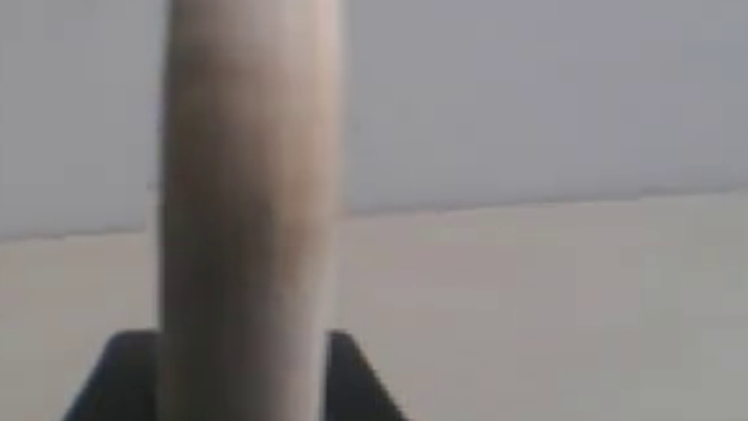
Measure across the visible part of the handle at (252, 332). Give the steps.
Physical size ≈ 1.0 cm
Edges: (162, 330), (323, 335)
Size in pixels = √((323 - 162)² + (335 - 330)²) = 161 px
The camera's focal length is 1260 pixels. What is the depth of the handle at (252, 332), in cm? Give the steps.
Depth = focal length × physical size / size in pixels = 1260 × 1.0 / 161 = 7.8 cm
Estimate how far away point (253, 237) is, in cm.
7.4
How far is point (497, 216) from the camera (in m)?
0.53
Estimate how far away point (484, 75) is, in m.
0.50
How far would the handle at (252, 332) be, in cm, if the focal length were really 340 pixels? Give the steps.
Depth = focal length × physical size / size in pixels = 340 × 1.0 / 161 = 2.1 cm
